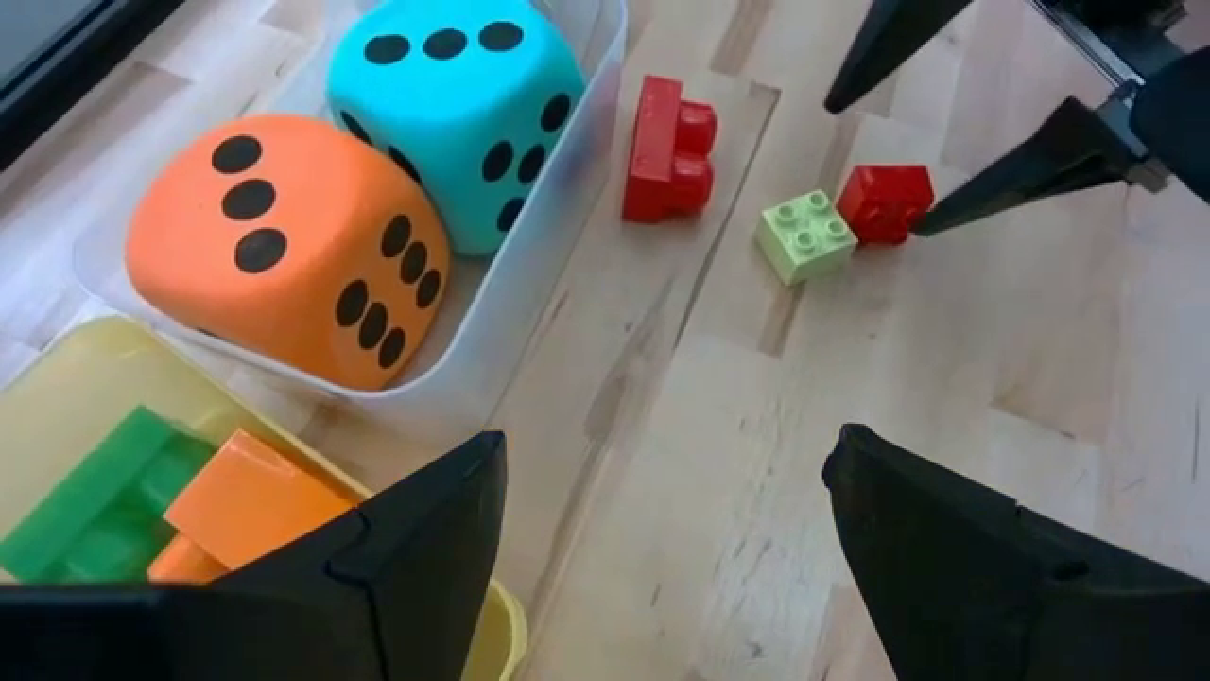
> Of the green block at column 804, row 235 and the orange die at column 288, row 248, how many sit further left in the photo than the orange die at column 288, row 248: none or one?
none
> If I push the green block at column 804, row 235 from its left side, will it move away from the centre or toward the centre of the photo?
away from the centre
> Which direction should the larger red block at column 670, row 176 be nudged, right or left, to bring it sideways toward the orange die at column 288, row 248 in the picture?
left
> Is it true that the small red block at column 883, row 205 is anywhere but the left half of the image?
yes
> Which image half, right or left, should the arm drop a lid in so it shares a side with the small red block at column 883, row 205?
right
